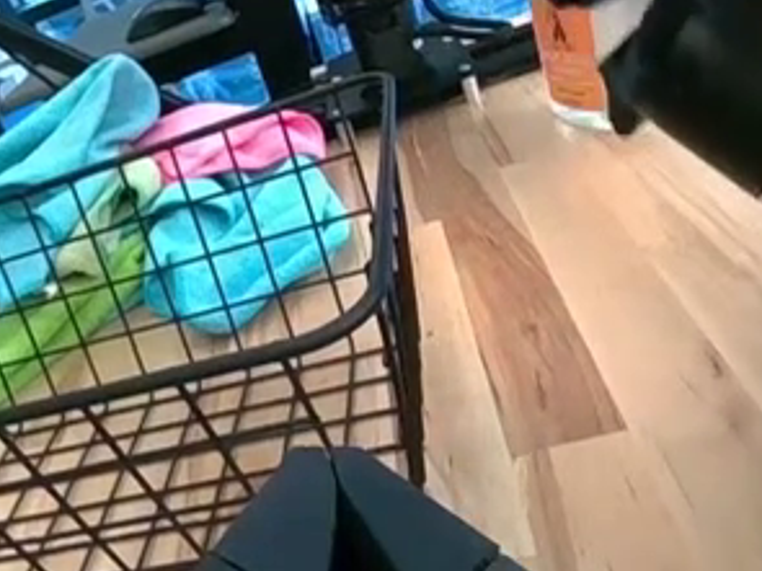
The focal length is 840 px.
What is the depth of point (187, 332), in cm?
51.1
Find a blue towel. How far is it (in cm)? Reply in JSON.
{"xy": [3, 244], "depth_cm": 51.0}
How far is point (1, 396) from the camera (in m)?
0.512
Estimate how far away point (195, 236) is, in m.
0.540
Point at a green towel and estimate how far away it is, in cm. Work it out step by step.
Pixel: (21, 339)
Opposite edges: (15, 311), (55, 362)
Apparent size = sqrt((55 - 15)^2 + (362 - 311)^2) = 65 px
True size ≈ 4.1 cm
Depth = focal length * true size / apparent size = 840 * 4.1 / 65 = 53.0 cm
